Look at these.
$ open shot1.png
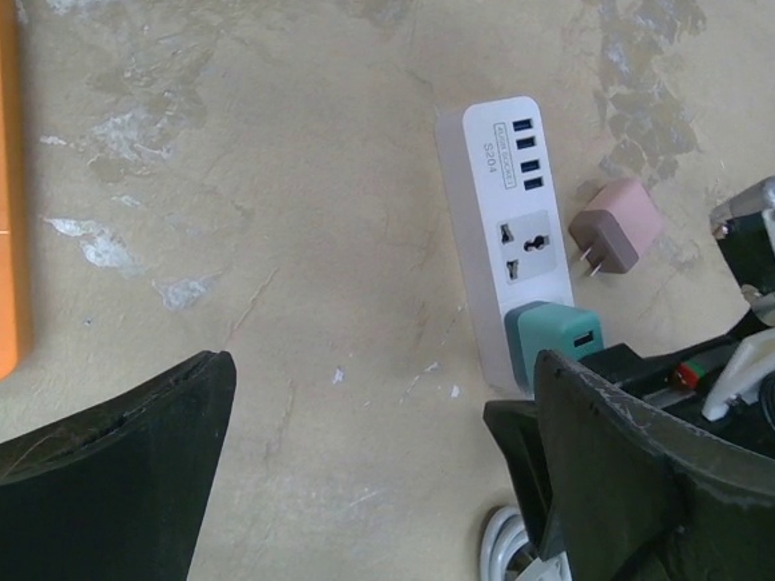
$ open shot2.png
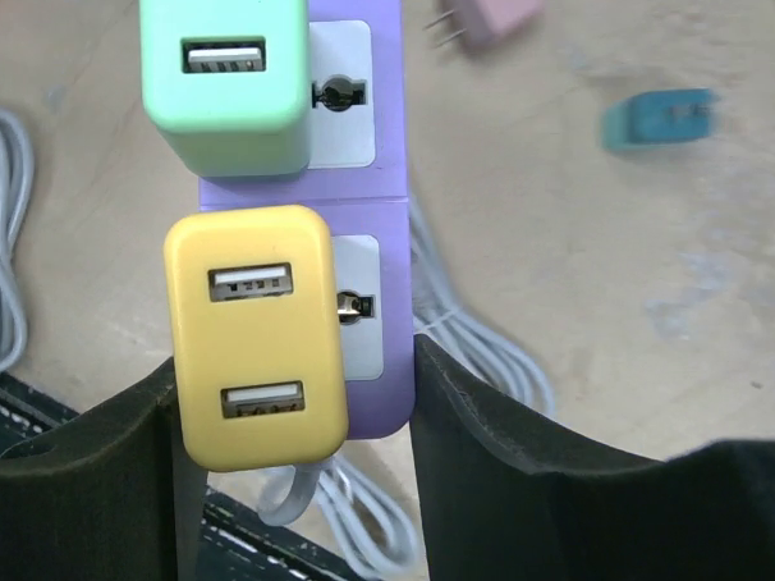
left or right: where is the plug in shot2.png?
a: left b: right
a: left
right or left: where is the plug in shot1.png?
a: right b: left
a: right
